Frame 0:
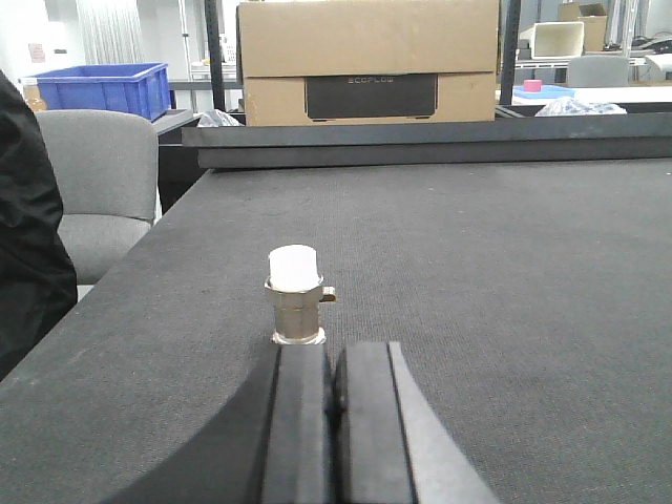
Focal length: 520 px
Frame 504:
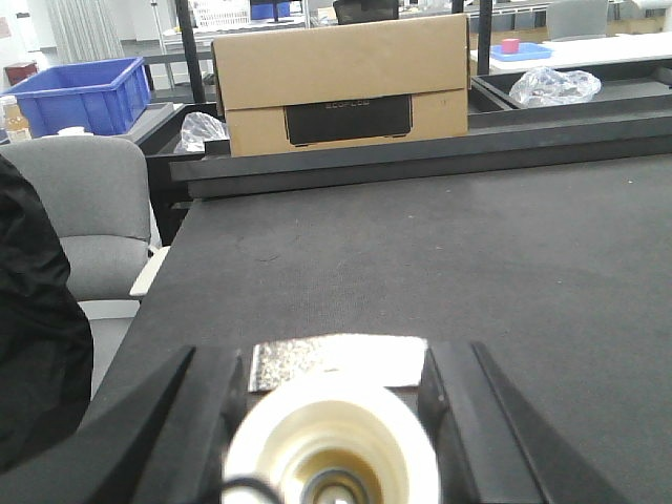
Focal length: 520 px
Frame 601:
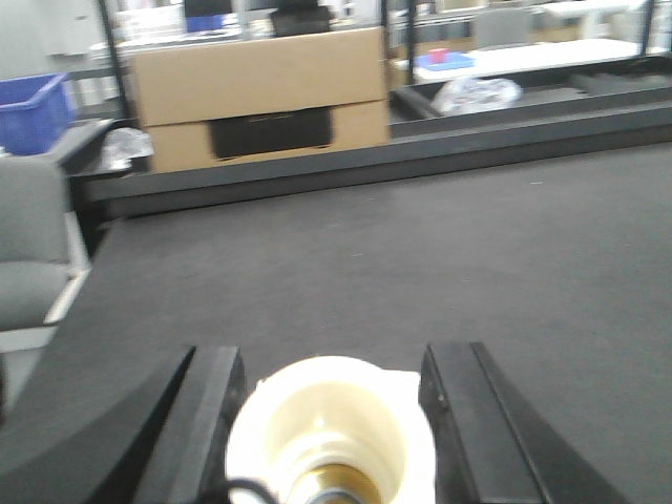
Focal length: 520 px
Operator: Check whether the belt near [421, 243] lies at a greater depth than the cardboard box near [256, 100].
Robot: No
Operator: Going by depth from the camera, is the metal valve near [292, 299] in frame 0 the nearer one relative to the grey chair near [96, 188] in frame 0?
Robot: Yes
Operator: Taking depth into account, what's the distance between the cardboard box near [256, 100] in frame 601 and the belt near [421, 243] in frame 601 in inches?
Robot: 16.6
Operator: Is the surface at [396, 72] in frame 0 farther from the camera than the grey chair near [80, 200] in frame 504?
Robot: No
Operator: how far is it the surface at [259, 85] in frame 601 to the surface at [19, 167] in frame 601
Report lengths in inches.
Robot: 24.5
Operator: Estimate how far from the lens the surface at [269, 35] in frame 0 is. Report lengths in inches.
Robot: 36.3
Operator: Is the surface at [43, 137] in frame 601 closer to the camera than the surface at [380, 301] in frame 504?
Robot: No
